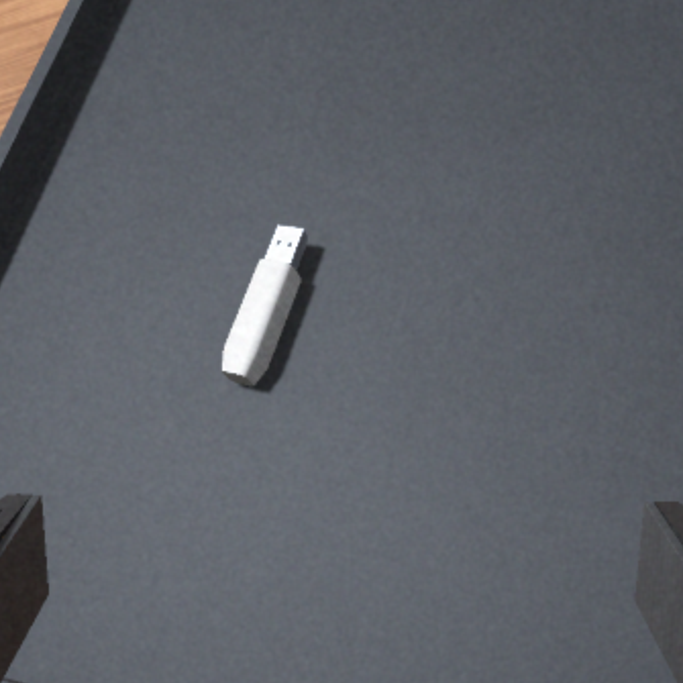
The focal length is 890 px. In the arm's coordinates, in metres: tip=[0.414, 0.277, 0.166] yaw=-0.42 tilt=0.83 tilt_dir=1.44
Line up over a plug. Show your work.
Plug: pixel (266, 308)
Spot straight below the gripper: (472, 654)
Offset right in the image: about -0.048 m
Offset up in the image: about 0.085 m
Image right, in the arm's axes = (cos(yaw), sin(yaw)) = (cos(-0.42), sin(-0.42)) = (0.913, -0.408)
Image up, in the arm's axes = (-sin(yaw), cos(yaw)) = (0.408, 0.913)
Move = offset right * image right + offset up * image up = -0.048 * (0.913, -0.408) + 0.085 * (0.408, 0.913) = (-0.009, 0.097) m
Target = tip + move = (0.414, 0.277) + (-0.009, 0.097) = (0.405, 0.374) m
Length of the move = sqrt((-0.009)^2 + 0.097^2) = 0.097 m
Already lined up (within 0.02 m)? 0.097 >= 0.02, so no
